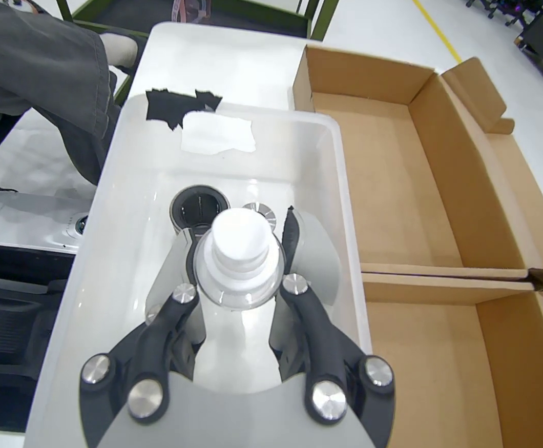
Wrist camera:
Operator: The surface at (x=458, y=378) or the surface at (x=331, y=8): which one is nearer the camera?
Robot: the surface at (x=458, y=378)
Operator: Depth to the surface at (x=500, y=352), please. Report lengths in inches.
Robot: 10.3 inches
Operator: Compare the depth of the surface at (x=503, y=296) and the surface at (x=48, y=438). Which is farther?
Robot: the surface at (x=503, y=296)
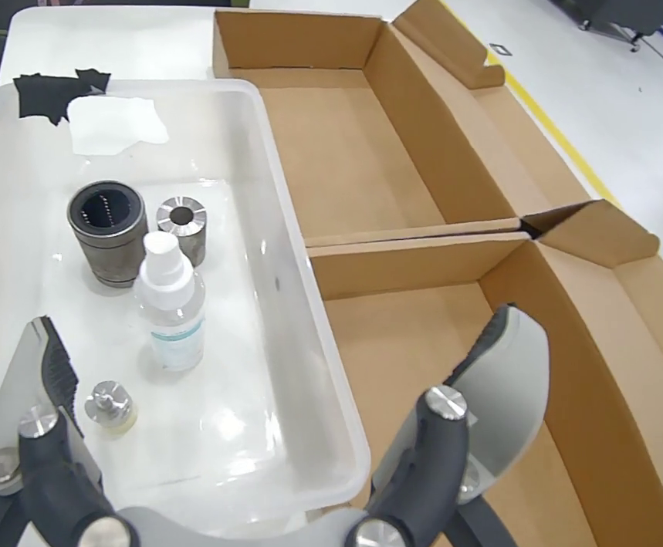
Operator: The surface at (x=336, y=340) or the surface at (x=343, y=174): which one is nearer the camera?
Robot: the surface at (x=336, y=340)
Operator: Depth to the surface at (x=88, y=157), please. Report lengths in inches.
Robot: 11.4 inches
Operator: Compare the depth of the surface at (x=295, y=137) and the surface at (x=32, y=90). Which is farther?
Robot: the surface at (x=295, y=137)
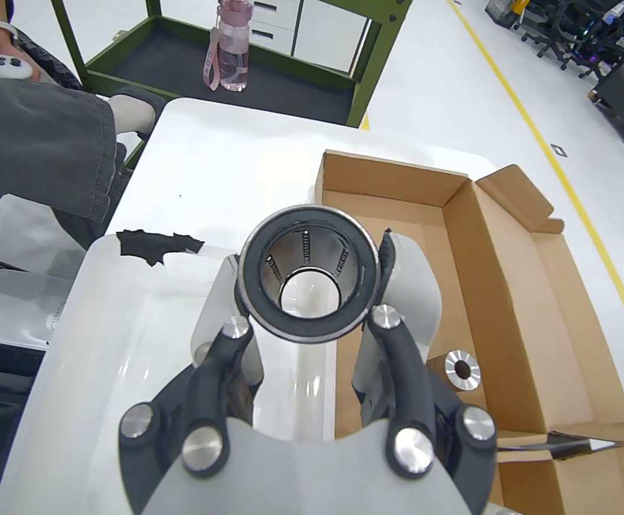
Operator: The surface at (x=260, y=142) or the surface at (x=483, y=318): which one is nearer the camera?
Robot: the surface at (x=483, y=318)
Operator: Depth to the surface at (x=546, y=114), please. Report lengths in inches.
Robot: 82.8 inches
Operator: Compare the depth of the surface at (x=83, y=394) and the surface at (x=395, y=136). Which is farther?
Robot: the surface at (x=395, y=136)
